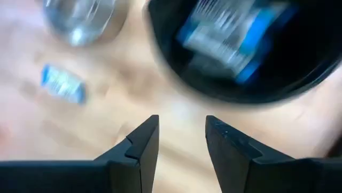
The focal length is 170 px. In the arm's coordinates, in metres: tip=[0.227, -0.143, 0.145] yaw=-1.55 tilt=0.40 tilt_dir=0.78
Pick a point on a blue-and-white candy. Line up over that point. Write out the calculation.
Blue-and-white candy: at (230, 35)
Going straight down, the gripper lands at: (206, 100)
Offset right in the picture ≈ 0.029 m
Offset up in the picture ≈ 0.075 m
Picture right, in the arm's axes = (cos(yaw), sin(yaw)) = (cos(-1.55), sin(-1.55)) = (0.021, -1.000)
Picture up, in the arm's axes = (-sin(yaw), cos(yaw)) = (1.000, 0.021)
Move = offset right * picture right + offset up * picture up = 0.029 * (0.021, -1.000) + 0.075 * (1.000, 0.021) = (0.076, -0.027) m
New position = tip + move = (0.227, -0.143) + (0.076, -0.027) = (0.303, -0.170) m
Distance to move = sqrt(0.076^2 + (-0.027)^2) = 0.081 m
Lined up before moving (within 0.02 m)? 0.081 >= 0.02, so no
